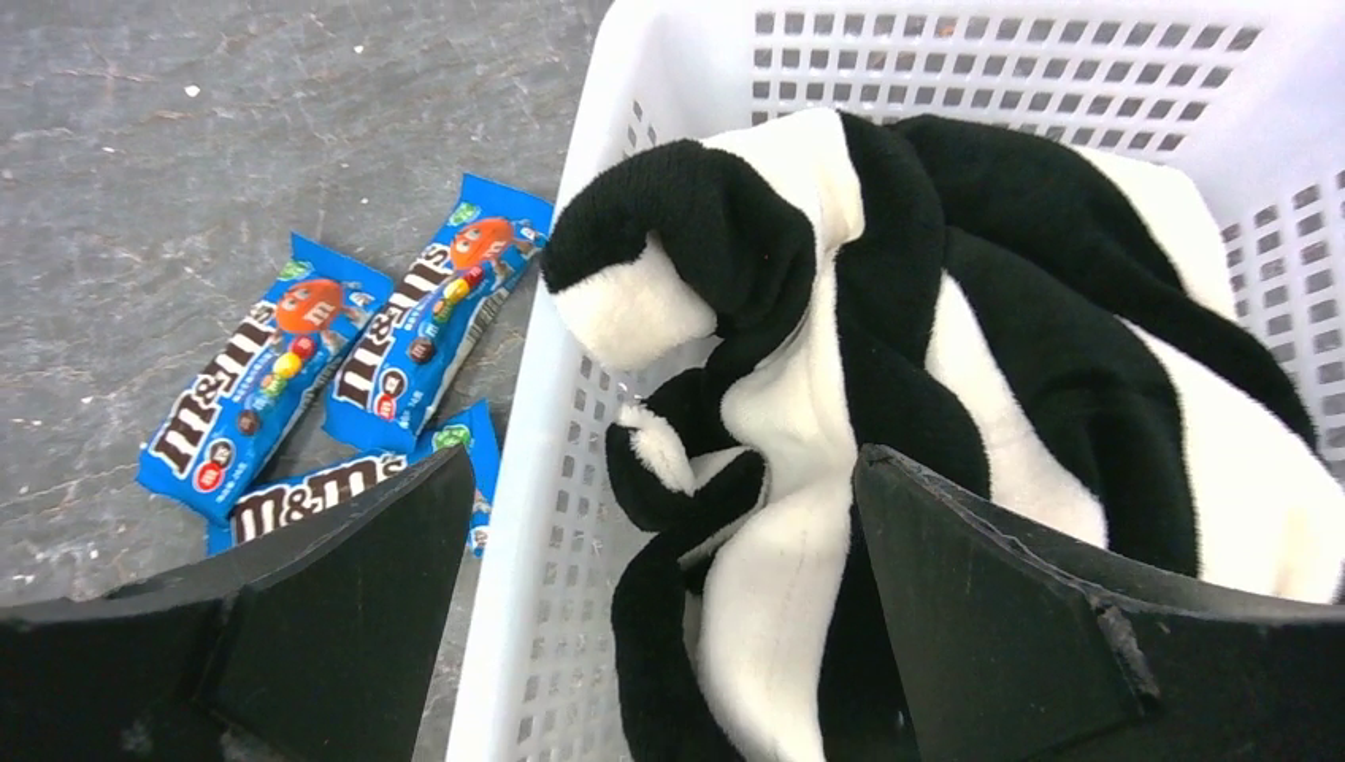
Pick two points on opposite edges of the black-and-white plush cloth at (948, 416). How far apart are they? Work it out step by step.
Real span ≈ 20.3 cm
Edge pixels: (611, 477), (1270, 358)
Span in pixels = √((1270 − 611)² + (477 − 358)²) = 670 px
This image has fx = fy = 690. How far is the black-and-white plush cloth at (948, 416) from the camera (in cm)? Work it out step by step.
Distance from the camera = focal length × real span / span in pixels = 690 × 20.3 / 670 = 20.9 cm
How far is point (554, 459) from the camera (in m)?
0.193
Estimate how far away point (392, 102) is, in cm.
36.1
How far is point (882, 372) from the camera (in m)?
0.191
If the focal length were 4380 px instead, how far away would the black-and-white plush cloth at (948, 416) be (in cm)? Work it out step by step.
Distance from the camera = focal length × real span / span in pixels = 4380 × 20.3 / 670 = 132.7 cm
